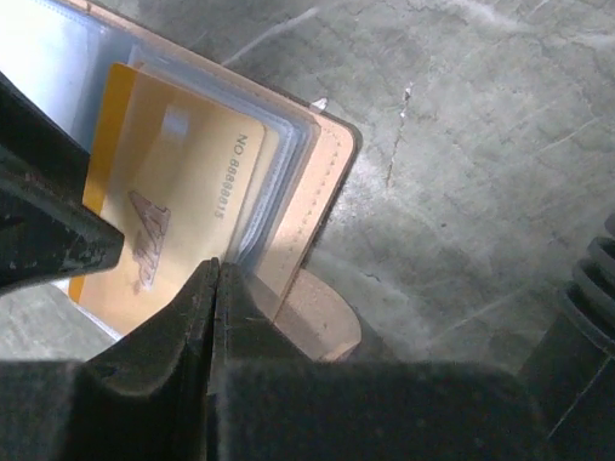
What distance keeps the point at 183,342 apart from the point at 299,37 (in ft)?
0.291

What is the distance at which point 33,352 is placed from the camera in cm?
21.4

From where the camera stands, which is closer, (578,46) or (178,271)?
(578,46)

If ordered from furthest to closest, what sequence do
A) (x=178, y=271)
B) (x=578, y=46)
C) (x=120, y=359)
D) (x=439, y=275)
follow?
(x=178, y=271), (x=439, y=275), (x=578, y=46), (x=120, y=359)

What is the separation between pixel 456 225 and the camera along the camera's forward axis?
0.131m

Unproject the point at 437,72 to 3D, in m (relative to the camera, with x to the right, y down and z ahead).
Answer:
(0.030, -0.037, 0.126)

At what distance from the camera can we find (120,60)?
158 mm

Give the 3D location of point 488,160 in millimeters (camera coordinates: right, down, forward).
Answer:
(41, -16, 125)

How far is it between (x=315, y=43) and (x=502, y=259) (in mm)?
70

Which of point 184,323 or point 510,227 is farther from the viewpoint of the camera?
point 510,227

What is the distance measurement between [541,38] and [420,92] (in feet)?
0.088

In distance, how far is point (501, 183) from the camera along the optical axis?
0.410 ft

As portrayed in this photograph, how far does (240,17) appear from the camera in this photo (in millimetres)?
143

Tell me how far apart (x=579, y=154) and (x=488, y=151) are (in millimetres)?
18

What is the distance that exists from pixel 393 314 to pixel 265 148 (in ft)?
0.181

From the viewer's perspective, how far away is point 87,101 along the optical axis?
16.6cm

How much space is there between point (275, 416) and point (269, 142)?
115mm

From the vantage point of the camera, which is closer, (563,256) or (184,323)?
(184,323)

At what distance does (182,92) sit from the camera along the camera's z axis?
0.149m

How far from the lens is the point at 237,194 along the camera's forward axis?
14.7cm

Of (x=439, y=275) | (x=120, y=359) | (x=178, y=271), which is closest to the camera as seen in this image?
(x=120, y=359)

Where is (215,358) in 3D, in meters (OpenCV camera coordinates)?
(-0.015, 0.020, 0.082)

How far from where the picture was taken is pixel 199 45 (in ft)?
0.494
